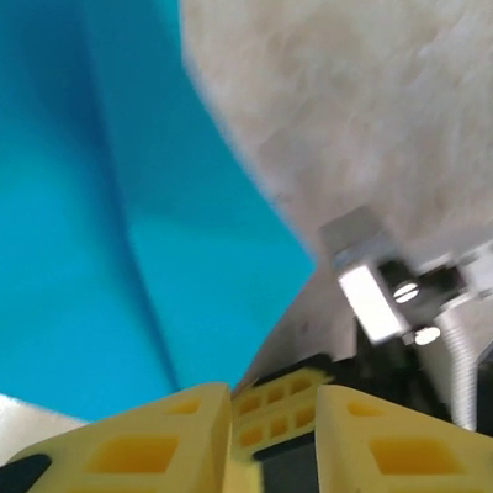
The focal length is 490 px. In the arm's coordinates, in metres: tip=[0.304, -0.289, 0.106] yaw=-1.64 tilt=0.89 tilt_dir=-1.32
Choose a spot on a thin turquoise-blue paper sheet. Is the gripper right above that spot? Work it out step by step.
Thin turquoise-blue paper sheet: pixel (90, 263)
Spot straight below the gripper: (56, 299)
Gap right in the picture: about 0.012 m
Gap up in the picture: about 0.010 m
Picture right, in the arm's axes = (cos(yaw), sin(yaw)) = (cos(-1.64), sin(-1.64)) = (-0.069, -0.998)
Picture up, in the arm's axes = (-sin(yaw), cos(yaw)) = (0.998, -0.069)
Move = gap right * picture right + gap up * picture up = 0.012 * (-0.069, -0.998) + 0.010 * (0.998, -0.069) = (0.009, -0.013) m
Target = tip + move = (0.304, -0.289) + (0.009, -0.013) = (0.313, -0.302) m
Length of the move = sqrt(0.009^2 + (-0.013)^2) = 0.016 m
Lined up (within 0.02 m)? 0.016 < 0.02, so yes
